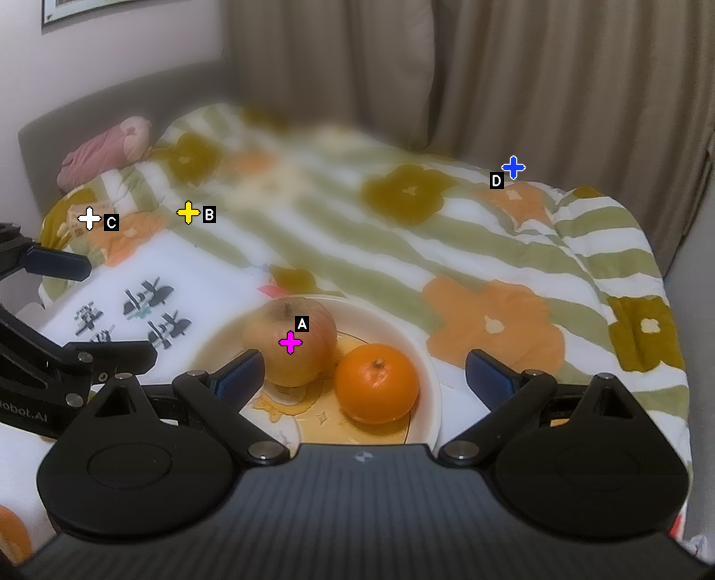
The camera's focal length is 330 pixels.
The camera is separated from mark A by 22.6 cm.
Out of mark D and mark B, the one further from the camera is mark D.
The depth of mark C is 72.1 cm.
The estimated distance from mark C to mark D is 141.5 cm.
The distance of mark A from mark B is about 81.4 cm.
